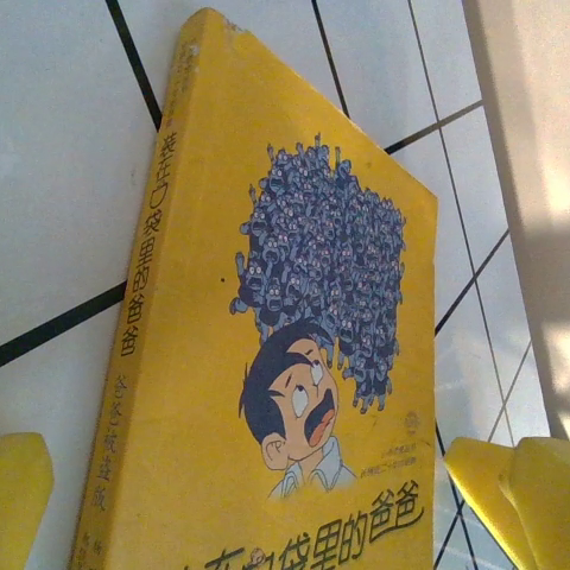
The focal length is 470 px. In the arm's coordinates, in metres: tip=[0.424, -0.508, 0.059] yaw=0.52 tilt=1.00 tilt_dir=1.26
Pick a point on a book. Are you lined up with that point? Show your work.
Book: at (264, 439)
Where the gripper would land, going straight down: (188, 441)
Offset right in the image ≈ 0.027 m
Offset up in the image ≈ -0.003 m
Image right, in the arm's axes = (cos(yaw), sin(yaw)) = (cos(0.52), sin(0.52)) = (0.868, 0.497)
Image up, in the arm's axes = (-sin(yaw), cos(yaw)) = (-0.497, 0.868)
Move = offset right · image right + offset up · image up = 0.027 · (0.868, 0.497) + (-0.003) · (-0.497, 0.868) = (0.025, 0.011) m
Target = tip + move = (0.424, -0.508) + (0.025, 0.011) = (0.449, -0.497) m
Distance to move = √(0.025² + 0.011²) = 0.027 m
Lined up (within 0.02 m)? 0.027 ≥ 0.02, so no
